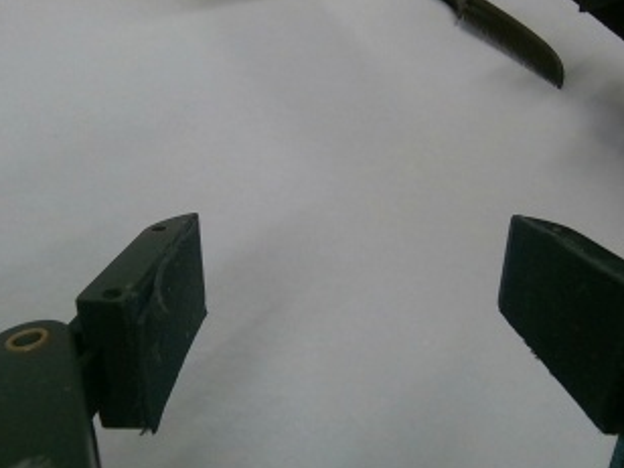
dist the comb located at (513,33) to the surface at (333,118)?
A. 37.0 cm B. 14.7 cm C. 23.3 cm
C. 23.3 cm
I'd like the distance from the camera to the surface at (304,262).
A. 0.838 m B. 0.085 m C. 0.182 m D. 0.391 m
C. 0.182 m
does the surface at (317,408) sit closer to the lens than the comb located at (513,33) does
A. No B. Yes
B. Yes
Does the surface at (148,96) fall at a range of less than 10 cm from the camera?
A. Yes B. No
B. No
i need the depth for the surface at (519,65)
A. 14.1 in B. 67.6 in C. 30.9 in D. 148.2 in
A. 14.1 in
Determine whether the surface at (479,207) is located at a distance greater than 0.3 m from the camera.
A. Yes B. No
B. No
